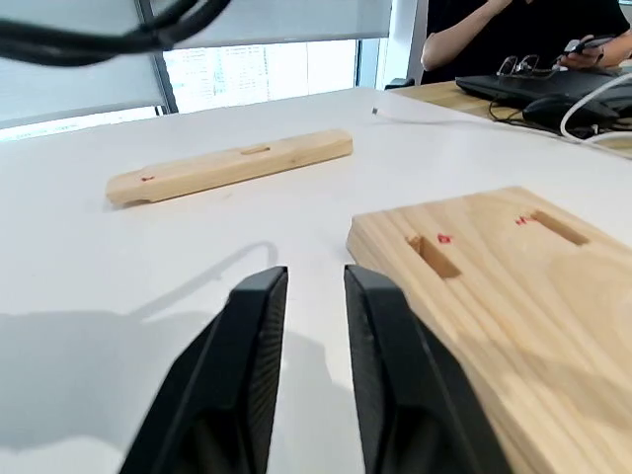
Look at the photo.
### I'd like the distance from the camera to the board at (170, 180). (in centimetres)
26.3 centimetres

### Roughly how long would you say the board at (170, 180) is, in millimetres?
245 millimetres

